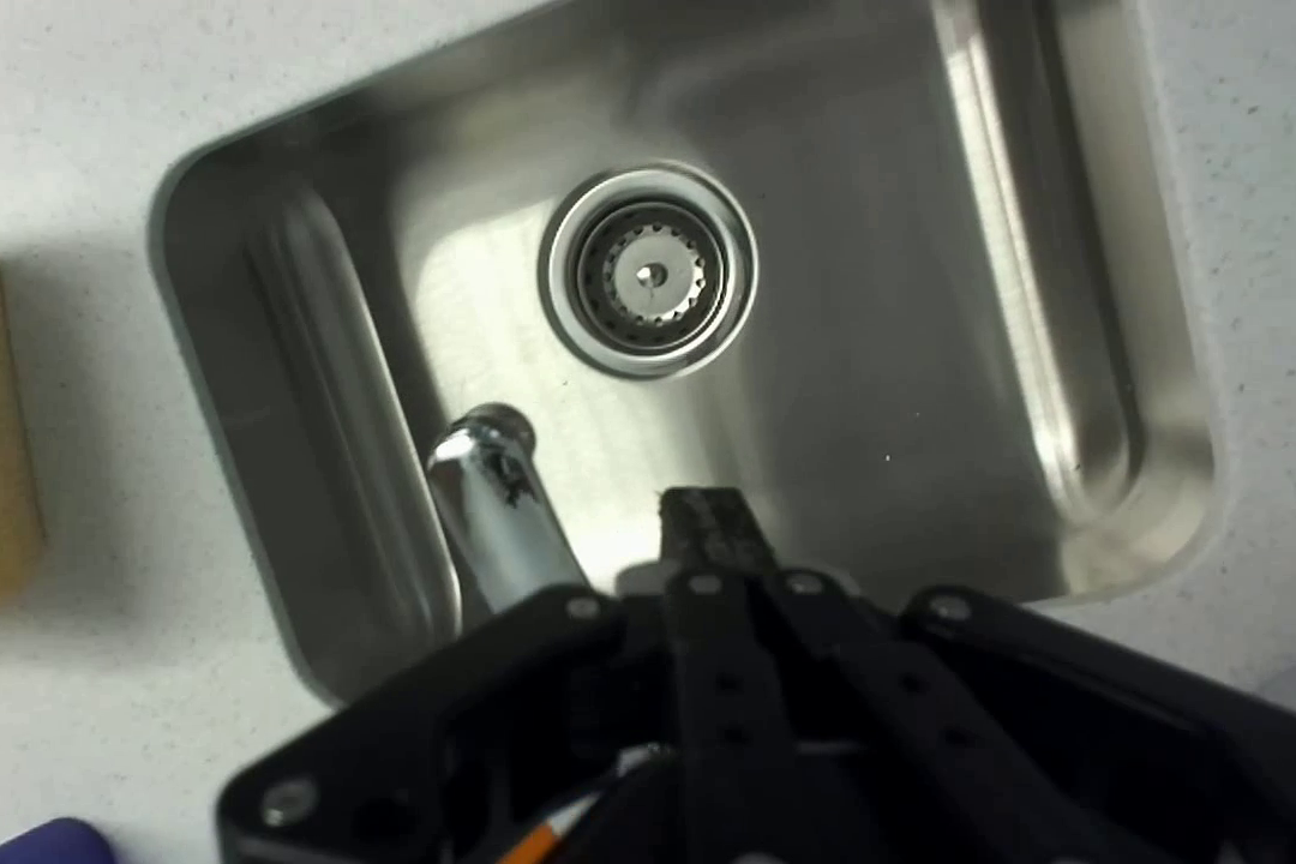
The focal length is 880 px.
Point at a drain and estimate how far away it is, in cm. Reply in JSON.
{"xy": [653, 250], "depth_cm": 50.2}
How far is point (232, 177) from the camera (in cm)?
42.9
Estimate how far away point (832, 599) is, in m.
0.124
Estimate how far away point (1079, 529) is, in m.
0.427
